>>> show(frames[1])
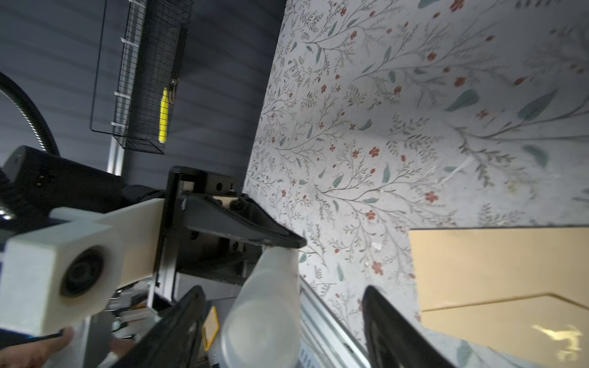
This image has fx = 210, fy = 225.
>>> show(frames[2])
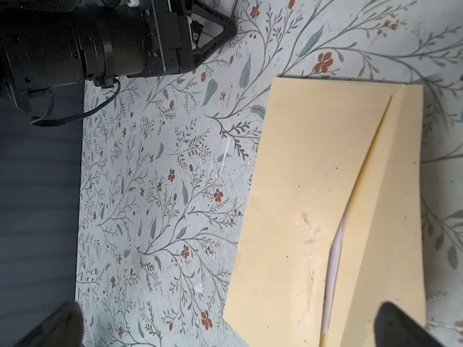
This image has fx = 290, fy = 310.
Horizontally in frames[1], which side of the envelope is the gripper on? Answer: Left.
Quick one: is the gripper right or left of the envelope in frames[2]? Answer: Left.
